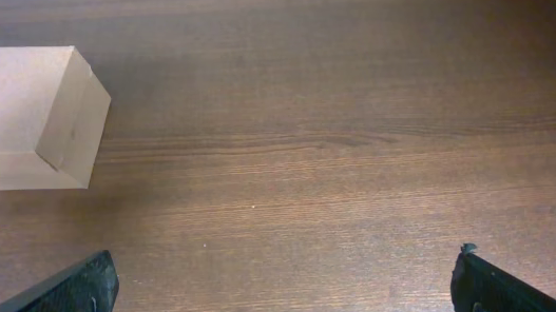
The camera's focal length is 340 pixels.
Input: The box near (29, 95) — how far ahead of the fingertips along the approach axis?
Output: 10.3 in
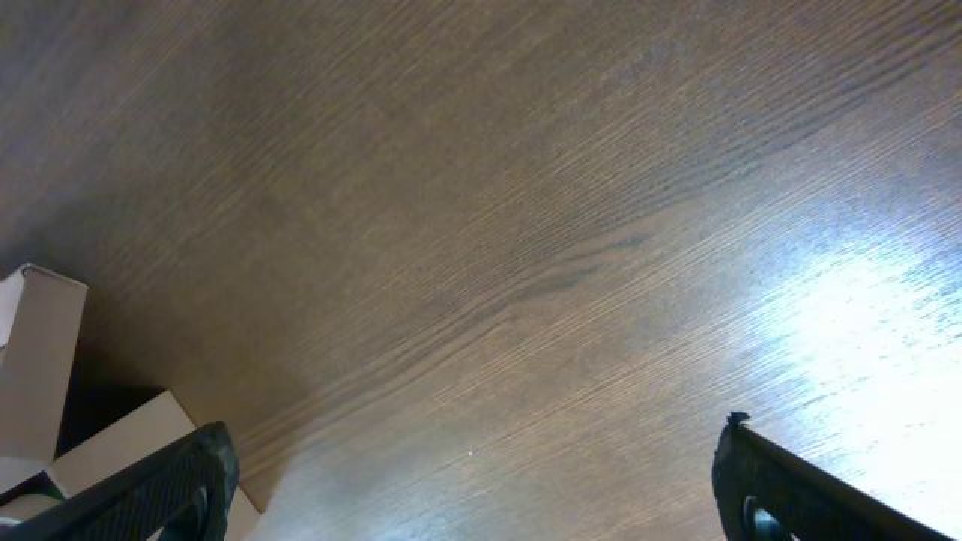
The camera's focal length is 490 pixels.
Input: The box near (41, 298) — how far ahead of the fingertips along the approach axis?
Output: 9.0 in
